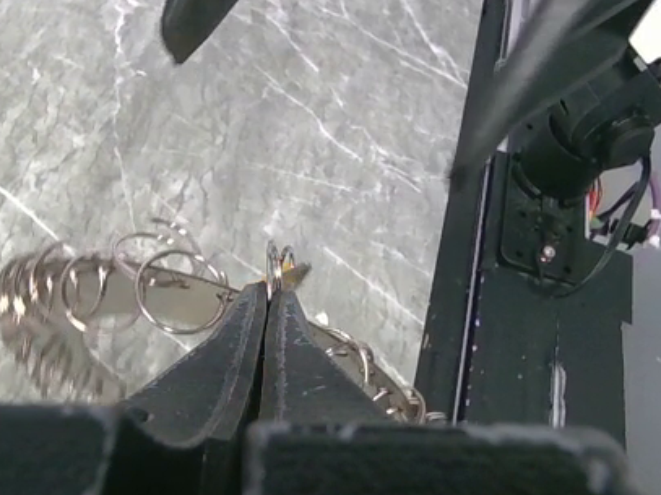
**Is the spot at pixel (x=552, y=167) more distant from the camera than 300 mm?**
yes

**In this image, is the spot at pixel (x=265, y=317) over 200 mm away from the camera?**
no

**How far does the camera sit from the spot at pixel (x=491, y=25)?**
666 mm

